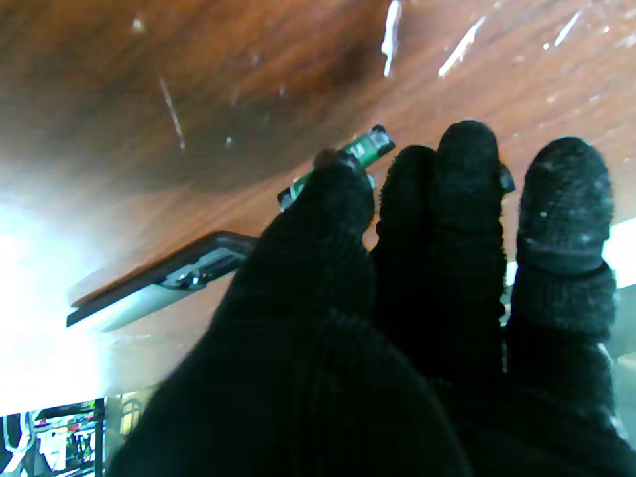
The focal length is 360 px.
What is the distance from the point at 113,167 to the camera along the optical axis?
13.0 cm

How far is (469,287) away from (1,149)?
5.65 inches

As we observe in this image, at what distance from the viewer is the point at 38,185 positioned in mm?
131

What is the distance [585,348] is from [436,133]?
9.4 centimetres

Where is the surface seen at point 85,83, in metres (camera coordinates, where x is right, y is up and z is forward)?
(-0.059, 0.040, 0.098)

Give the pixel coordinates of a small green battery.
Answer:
(366,146)

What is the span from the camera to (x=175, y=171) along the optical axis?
5.40 inches

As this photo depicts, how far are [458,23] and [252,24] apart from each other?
0.057 metres

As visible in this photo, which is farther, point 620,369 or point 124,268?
point 620,369

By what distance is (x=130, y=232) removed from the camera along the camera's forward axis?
169 mm

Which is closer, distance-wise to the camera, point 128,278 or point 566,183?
point 566,183

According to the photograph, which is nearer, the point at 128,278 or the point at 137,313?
the point at 128,278

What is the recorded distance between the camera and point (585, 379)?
89 mm

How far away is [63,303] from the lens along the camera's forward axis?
230 millimetres

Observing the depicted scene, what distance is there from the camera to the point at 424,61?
11.0cm

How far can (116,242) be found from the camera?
0.174 m

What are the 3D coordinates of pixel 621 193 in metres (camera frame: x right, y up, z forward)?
(0.248, 0.037, 0.268)

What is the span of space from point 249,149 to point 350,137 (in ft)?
0.124
